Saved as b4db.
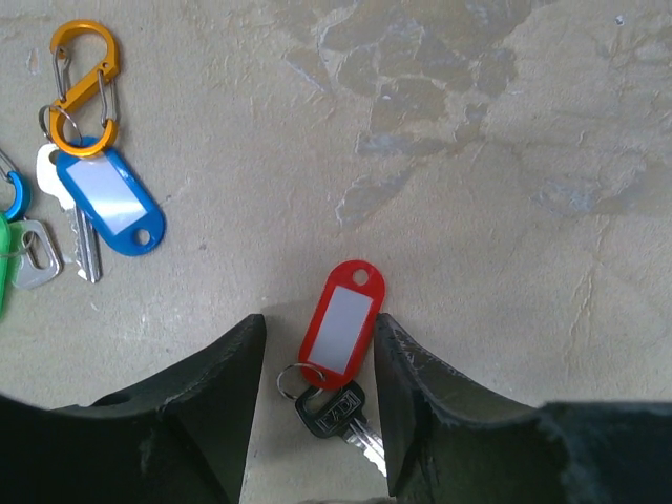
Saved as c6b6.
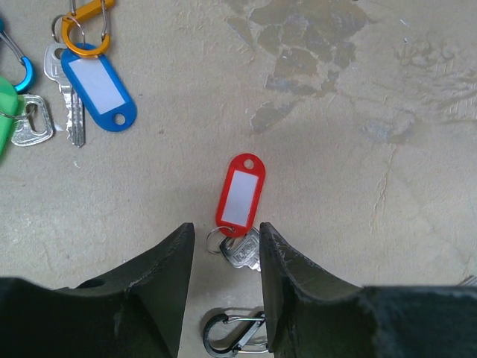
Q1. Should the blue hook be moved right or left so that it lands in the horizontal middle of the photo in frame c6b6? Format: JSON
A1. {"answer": "right"}

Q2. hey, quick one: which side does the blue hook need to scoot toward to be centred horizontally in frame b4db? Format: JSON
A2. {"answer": "right"}

